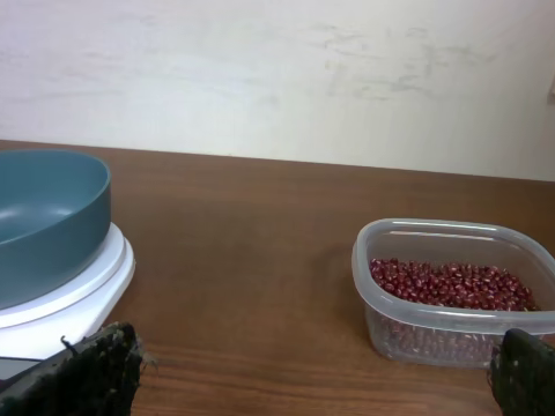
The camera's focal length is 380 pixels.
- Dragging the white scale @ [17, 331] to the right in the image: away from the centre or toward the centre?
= toward the centre
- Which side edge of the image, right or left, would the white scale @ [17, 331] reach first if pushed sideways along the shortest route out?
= left
